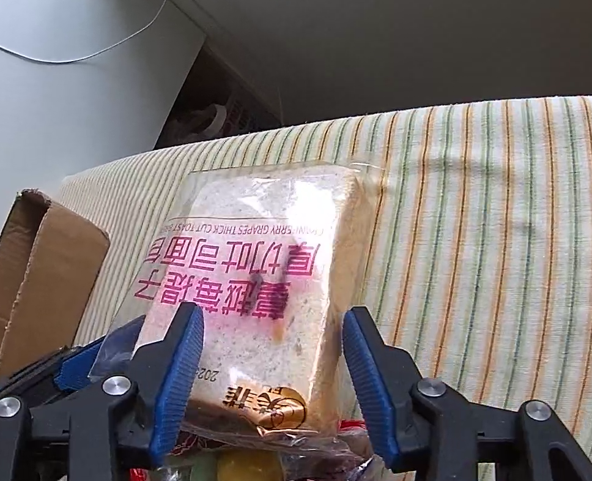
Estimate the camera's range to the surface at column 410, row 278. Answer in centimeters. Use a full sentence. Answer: In camera coordinates, the surface at column 410, row 278 has a depth of 14 cm.
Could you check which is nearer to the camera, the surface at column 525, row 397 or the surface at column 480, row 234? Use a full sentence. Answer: Of the two, the surface at column 525, row 397 and the surface at column 480, row 234, the one nearest the camera is the surface at column 525, row 397.
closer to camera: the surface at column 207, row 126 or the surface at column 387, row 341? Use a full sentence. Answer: Looking at the surface at column 207, row 126 and the surface at column 387, row 341, what sits nearer the lens is the surface at column 387, row 341.
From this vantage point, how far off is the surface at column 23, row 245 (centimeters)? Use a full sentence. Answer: From where the picture was taken, the surface at column 23, row 245 is about 35 cm away.
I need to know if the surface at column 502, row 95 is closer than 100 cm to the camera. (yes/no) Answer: Yes.
